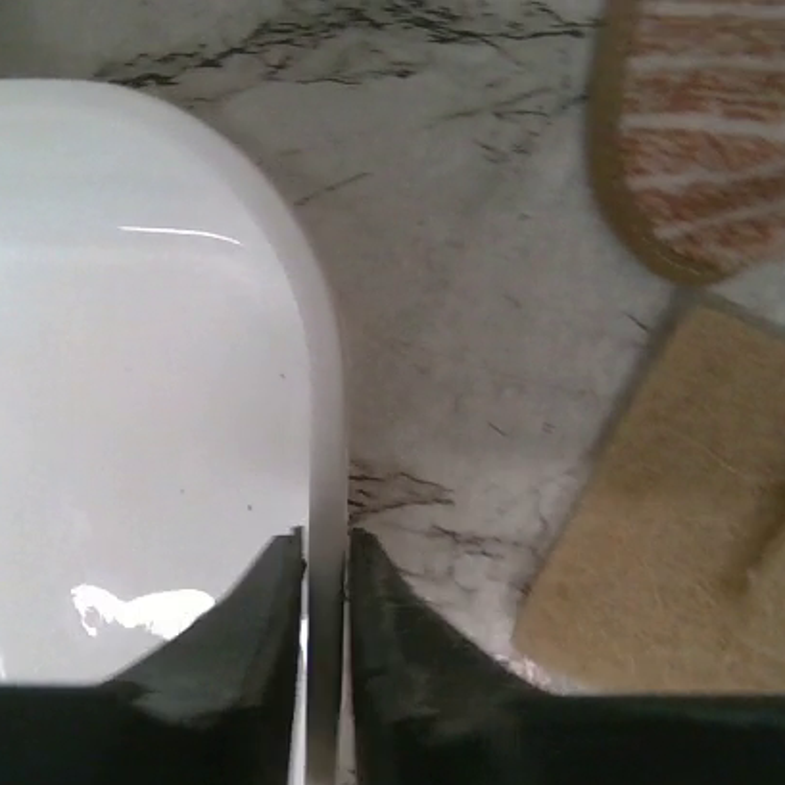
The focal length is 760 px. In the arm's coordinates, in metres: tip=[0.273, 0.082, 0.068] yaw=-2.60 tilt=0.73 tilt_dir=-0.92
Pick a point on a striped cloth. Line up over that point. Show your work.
Striped cloth: pixel (768, 114)
Going straight down, the gripper lands at: (337, 496)
Gap right in the picture: about 0.096 m
Gap up in the picture: about 0.090 m
Picture right, in the arm's axes = (cos(yaw), sin(yaw)) = (cos(-2.60), sin(-2.60)) = (-0.857, -0.516)
Picture up, in the arm's axes = (-sin(yaw), cos(yaw)) = (0.516, -0.857)
Move = gap right * picture right + gap up * picture up = 0.096 * (-0.857, -0.516) + 0.090 * (0.516, -0.857) = (-0.036, -0.127) m
Goal = tip + move = (0.273, 0.082) + (-0.036, -0.127) = (0.237, -0.045) m
Distance to move = sqrt((-0.036)^2 + (-0.127)^2) = 0.132 m
Lined up already (within 0.02 m)? 0.132 >= 0.02, so no
